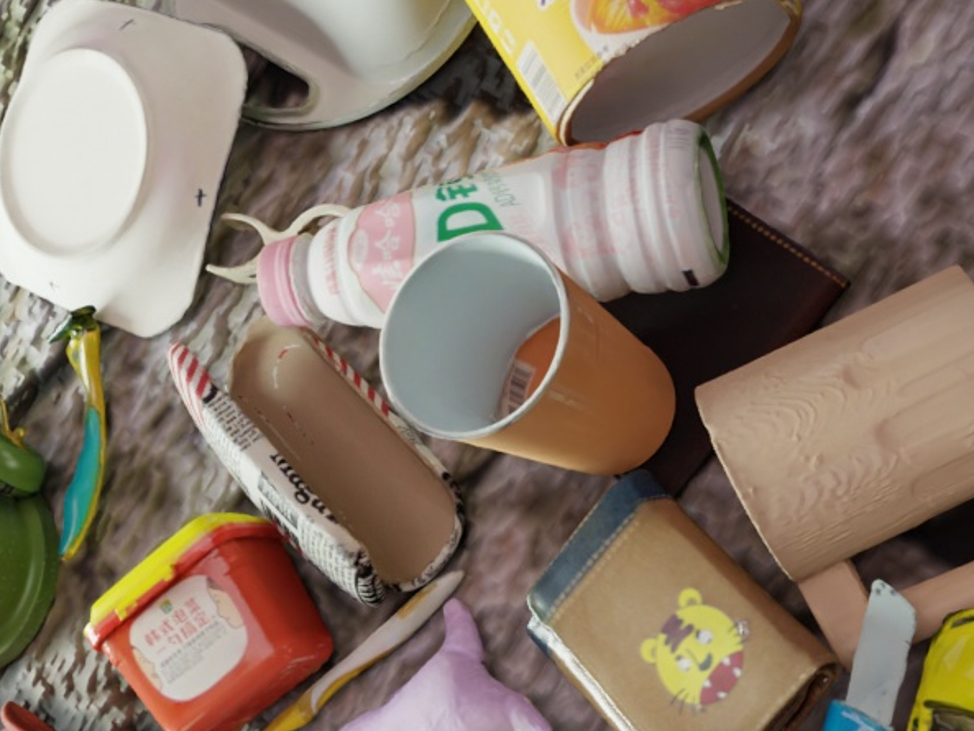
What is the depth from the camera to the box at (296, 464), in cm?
68.1
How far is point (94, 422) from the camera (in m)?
0.768
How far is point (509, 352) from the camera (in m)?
0.551
